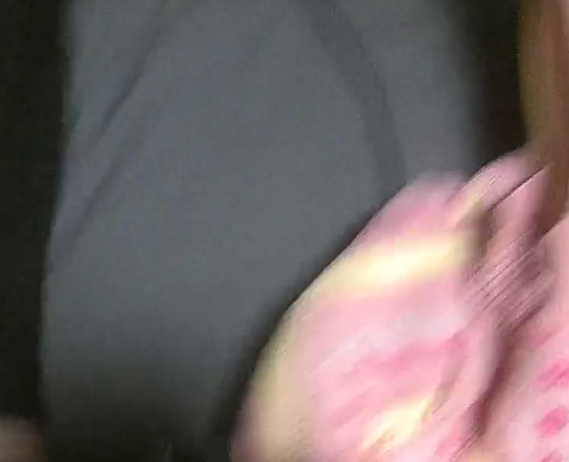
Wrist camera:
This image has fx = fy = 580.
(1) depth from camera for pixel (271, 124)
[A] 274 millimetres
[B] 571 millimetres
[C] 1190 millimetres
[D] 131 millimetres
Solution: [A]
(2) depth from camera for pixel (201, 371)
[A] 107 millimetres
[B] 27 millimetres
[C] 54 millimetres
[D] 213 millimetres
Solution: [D]
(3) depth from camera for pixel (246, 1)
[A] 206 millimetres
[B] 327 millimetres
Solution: [B]
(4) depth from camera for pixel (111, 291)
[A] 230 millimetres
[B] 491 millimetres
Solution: [A]
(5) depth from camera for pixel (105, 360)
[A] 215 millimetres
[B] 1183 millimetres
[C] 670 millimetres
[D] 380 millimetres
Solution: [A]
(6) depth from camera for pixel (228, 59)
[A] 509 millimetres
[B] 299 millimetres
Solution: [B]
